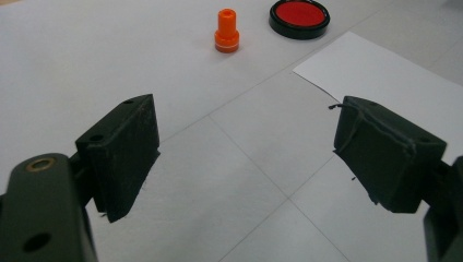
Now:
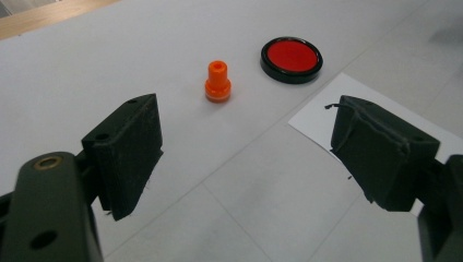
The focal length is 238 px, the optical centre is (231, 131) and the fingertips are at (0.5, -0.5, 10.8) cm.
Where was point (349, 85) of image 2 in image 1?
[356, 42]
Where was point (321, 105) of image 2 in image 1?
[326, 58]
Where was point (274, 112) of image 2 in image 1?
[280, 62]
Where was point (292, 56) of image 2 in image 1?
[300, 13]
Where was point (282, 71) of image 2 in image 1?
[290, 26]
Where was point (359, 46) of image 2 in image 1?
[368, 9]
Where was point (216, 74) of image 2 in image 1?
[225, 20]
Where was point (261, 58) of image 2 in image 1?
[270, 15]
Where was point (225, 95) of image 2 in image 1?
[233, 45]
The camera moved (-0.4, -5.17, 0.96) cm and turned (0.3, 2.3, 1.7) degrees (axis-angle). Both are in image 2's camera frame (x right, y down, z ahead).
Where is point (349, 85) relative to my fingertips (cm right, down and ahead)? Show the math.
Match in image 1: (356, 42)
Lens distortion: small
With the camera's turn undone = (356, 42) rotated by (-0.3, -2.3, -1.7) degrees = (341, 42)
Disparity in y = 42 - 85 = -43 px
Pixels from centre = 42 - 131 = -89 px
Depth = (focal length * move down - pixels from centre * move ahead) / disparity = (238 * (-5.17) - (-89) * 0.96) / (-43) = (-1230.46 - (-85.44)) / (-43) = -1145.02 / (-43) = 26.6 cm
Right of the camera ≈ 13.4 cm
Down from the camera ≈ -5.1 cm
Offset = (right, down, depth) - fingertips = (13.4, -5.1, 26.6) - (0.5, -0.5, 10.8) = (12.9, -4.6, 15.8) cm
Between the fingers? no
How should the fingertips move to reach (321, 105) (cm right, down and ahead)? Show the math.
Match in image 1: (326, 58)
Lens distortion: small
With the camera's turn undone = (326, 58) rotated by (-0.3, -2.3, -1.7) degrees = (313, 58)
Disparity in y = 58 - 105 = -47 px
Pixels from centre = 58 - 131 = -73 px
Depth = (focal length * move down - pixels from centre * move ahead) / disparity = (238 * (-5.17) - (-73) * 0.96) / (-47) = (-1230.46 - (-70.08)) / (-47) = -1160.38 / (-47) = 24.7 cm
Right of the camera = (x - centre x) * depth / focal length = (321 - 231) * 24.7 / 238 = 9.3 cm
Down from the camera = (y - centre y) * depth / focal length = (105 - 131) * 24.7 / 238 = -2.7 cm
Offset = (right, down, depth) - fingertips = (9.3, -2.7, 24.7) - (0.5, -0.5, 10.8) = (8.8, -2.2, 13.9) cm
Between the fingers? no
